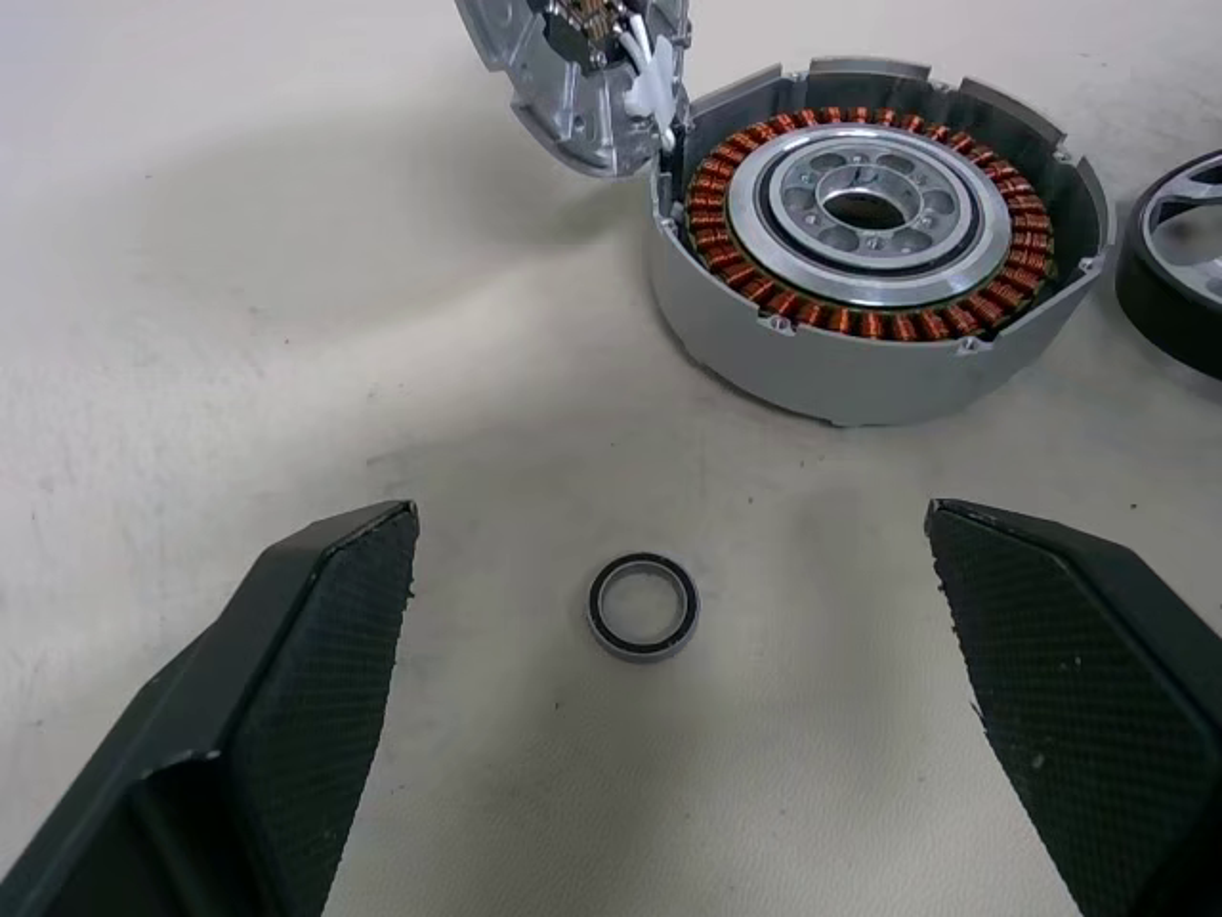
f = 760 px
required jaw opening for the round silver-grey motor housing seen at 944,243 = 9.0 centimeters
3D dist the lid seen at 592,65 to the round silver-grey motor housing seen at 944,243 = 7.8 centimeters
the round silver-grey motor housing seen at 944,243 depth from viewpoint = 15.0 centimeters
